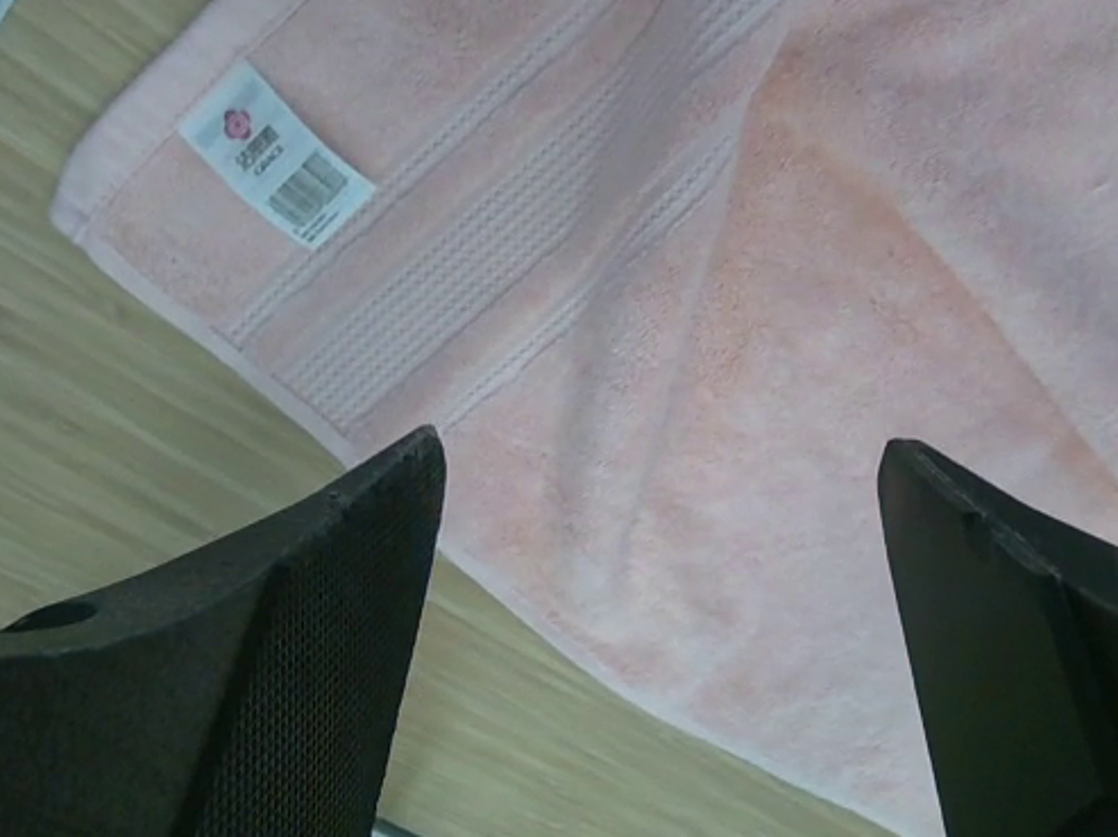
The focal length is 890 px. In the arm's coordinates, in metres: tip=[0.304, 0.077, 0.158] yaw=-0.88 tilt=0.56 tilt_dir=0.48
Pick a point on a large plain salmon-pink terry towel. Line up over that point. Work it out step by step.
Large plain salmon-pink terry towel: pixel (790, 132)
Spot straight below the gripper: (615, 258)
Offset right in the picture ≈ 0.055 m
Offset up in the picture ≈ 0.039 m
Picture right, in the arm's axes = (cos(yaw), sin(yaw)) = (cos(-0.88), sin(-0.88)) = (0.637, -0.771)
Picture up, in the arm's axes = (-sin(yaw), cos(yaw)) = (0.771, 0.637)
Move = offset right * picture right + offset up * picture up = 0.055 * (0.637, -0.771) + 0.039 * (0.771, 0.637) = (0.065, -0.018) m
Target = tip + move = (0.304, 0.077) + (0.065, -0.018) = (0.369, 0.059) m
Length of the move = sqrt(0.065^2 + (-0.018)^2) = 0.067 m
Already lined up (within 0.02 m)? 0.067 >= 0.02, so no
